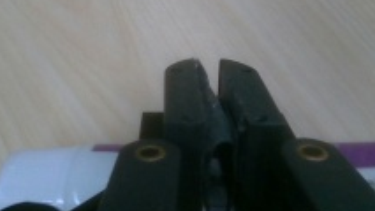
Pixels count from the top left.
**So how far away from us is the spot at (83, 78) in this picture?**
0.135 m

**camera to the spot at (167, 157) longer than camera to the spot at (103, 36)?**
no

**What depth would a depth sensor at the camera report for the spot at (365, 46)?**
0.141 m

